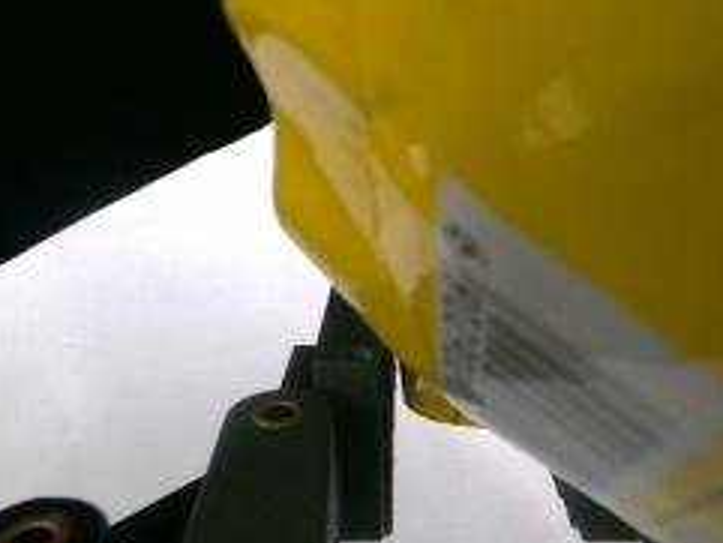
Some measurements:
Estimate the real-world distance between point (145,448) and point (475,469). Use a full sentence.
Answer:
The segment joining point (145,448) and point (475,469) has a length of 13.3 cm.
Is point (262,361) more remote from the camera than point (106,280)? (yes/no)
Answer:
No
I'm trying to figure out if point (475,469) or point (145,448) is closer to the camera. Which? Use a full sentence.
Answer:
Measured from the camera, the closer of point (475,469) and point (145,448) is point (475,469).
